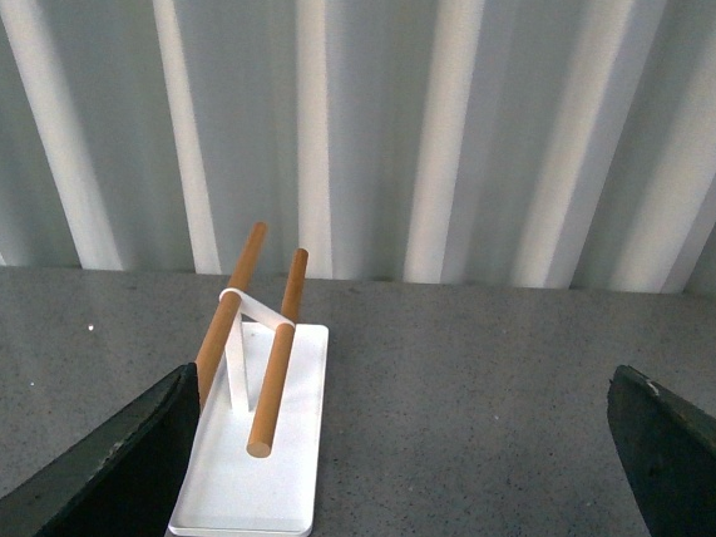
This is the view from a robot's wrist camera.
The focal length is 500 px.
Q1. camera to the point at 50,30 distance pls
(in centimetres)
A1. About 51 cm.

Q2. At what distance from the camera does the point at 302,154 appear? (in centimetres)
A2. Depth: 60 cm.

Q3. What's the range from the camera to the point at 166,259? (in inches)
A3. Estimated at 28 in.

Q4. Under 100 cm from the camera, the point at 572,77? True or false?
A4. True.

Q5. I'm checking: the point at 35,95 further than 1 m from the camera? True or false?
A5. False.

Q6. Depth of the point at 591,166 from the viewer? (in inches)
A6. Maybe 24 in.

